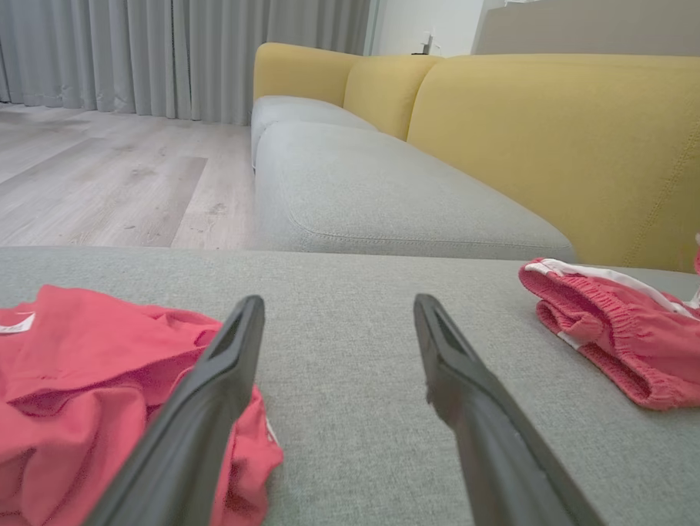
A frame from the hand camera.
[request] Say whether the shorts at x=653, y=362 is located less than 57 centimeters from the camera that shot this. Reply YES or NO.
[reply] YES.
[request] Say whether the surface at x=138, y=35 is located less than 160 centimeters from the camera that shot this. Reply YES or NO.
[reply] NO.
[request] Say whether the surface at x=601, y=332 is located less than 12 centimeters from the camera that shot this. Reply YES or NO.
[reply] NO.
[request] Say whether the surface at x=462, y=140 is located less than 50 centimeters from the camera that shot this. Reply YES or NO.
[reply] NO.
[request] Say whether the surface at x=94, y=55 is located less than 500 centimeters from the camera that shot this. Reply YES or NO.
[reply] YES.
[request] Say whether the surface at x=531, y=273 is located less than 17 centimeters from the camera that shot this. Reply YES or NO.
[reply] NO.
